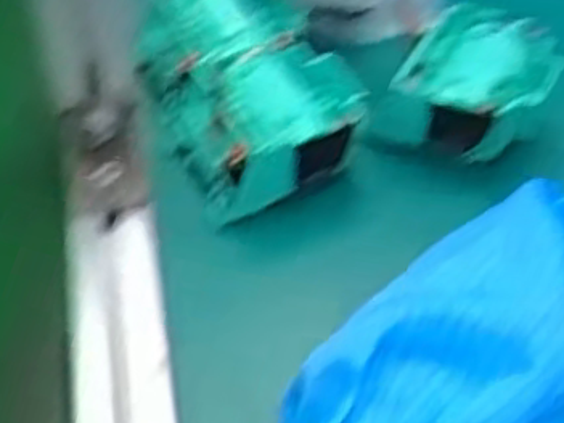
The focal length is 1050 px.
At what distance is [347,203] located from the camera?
502mm

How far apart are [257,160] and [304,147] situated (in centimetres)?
2.2

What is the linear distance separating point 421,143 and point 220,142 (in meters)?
0.10

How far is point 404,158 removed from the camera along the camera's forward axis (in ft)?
1.69

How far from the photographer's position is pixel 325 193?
0.50m

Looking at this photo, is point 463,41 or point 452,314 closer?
point 452,314

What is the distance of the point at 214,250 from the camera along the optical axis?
484 mm

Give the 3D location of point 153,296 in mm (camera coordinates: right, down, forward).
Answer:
(-56, 37, 461)

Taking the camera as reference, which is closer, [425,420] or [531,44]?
[425,420]

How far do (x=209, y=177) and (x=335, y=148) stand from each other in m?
0.06

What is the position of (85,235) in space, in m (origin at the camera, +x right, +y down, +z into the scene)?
(-0.091, 0.011, 0.484)

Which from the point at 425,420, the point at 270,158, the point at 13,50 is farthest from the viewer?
the point at 13,50

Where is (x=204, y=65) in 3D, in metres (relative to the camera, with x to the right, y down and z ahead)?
(-0.037, -0.070, 0.504)

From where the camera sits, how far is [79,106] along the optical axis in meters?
0.49

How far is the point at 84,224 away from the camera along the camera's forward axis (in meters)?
0.49

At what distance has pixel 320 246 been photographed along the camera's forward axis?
0.50 m

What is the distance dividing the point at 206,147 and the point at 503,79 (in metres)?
0.14

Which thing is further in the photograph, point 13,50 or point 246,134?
point 13,50

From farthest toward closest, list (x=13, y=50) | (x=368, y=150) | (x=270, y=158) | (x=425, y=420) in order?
(x=13, y=50)
(x=368, y=150)
(x=270, y=158)
(x=425, y=420)

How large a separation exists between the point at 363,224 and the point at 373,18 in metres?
0.15

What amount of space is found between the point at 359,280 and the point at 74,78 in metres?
0.17

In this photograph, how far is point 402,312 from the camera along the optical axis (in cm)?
36.3

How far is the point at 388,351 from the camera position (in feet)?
1.17
